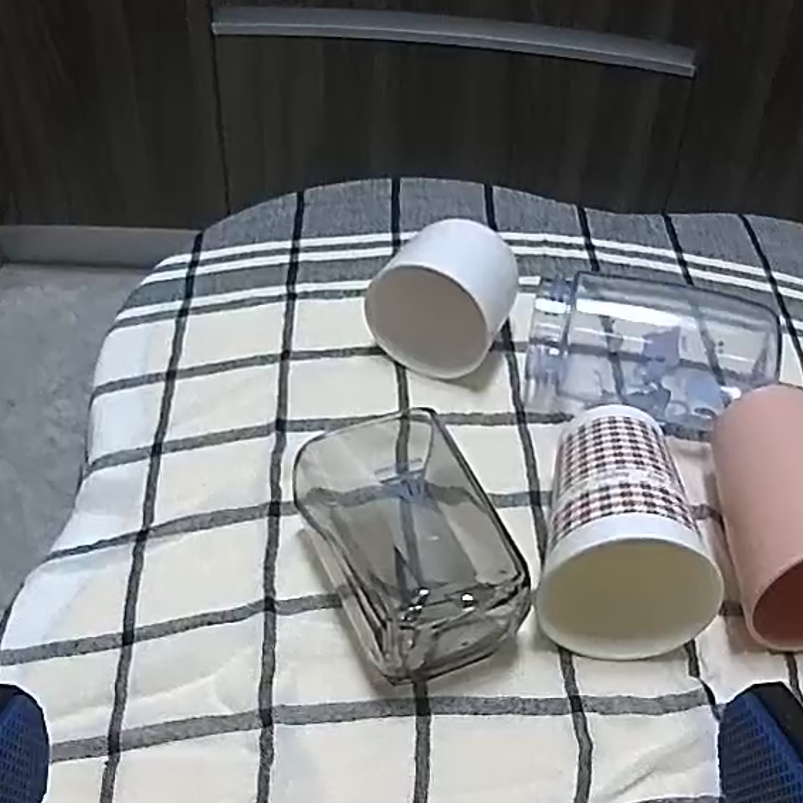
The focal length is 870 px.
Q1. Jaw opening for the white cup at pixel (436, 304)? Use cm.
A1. 6.3 cm wide.

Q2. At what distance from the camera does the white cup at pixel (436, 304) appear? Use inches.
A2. Around 16.7 in.

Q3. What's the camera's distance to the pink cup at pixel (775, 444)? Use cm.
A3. Approximately 35.5 cm.

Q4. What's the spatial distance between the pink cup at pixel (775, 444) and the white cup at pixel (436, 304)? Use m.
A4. The distance is about 0.175 m.

